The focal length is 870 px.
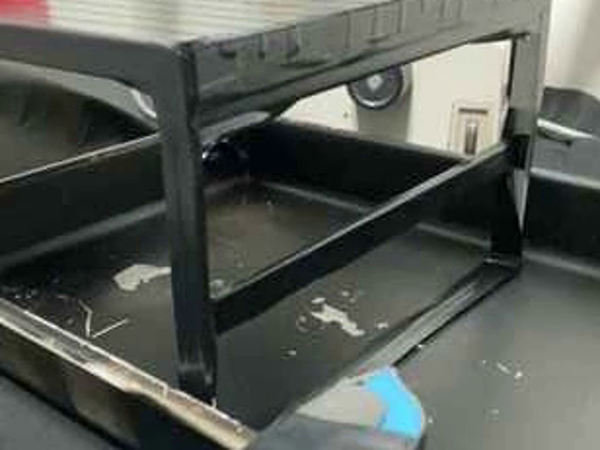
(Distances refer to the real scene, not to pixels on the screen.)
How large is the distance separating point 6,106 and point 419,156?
0.376 metres

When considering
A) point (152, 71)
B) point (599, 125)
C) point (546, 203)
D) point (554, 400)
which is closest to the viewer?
point (152, 71)

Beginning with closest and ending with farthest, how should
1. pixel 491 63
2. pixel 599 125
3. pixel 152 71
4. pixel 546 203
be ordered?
pixel 152 71 < pixel 546 203 < pixel 491 63 < pixel 599 125

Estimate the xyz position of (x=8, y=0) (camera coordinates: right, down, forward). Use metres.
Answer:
(-0.104, -0.080, 0.318)

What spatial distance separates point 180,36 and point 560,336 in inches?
8.62

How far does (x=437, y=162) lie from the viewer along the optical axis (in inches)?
19.16

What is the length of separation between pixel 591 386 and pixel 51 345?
0.668ft

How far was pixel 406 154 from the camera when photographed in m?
0.497

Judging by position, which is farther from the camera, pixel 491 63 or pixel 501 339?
pixel 491 63

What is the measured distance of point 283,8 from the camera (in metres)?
0.279

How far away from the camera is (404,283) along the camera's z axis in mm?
425

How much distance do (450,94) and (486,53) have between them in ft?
0.105

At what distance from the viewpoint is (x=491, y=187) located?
0.444 m

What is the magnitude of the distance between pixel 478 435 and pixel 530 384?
0.137ft

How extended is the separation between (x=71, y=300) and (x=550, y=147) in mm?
359

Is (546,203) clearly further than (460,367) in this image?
Yes

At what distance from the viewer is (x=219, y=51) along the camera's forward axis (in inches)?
9.17

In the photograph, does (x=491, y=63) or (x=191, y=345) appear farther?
(x=491, y=63)

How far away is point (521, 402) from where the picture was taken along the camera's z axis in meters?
0.328

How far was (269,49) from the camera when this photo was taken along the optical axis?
248mm

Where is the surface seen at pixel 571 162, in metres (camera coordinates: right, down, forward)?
(0.176, -0.039, 0.585)

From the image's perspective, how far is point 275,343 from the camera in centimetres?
37.2

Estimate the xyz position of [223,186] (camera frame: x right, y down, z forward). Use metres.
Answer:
(-0.049, -0.024, 0.552)
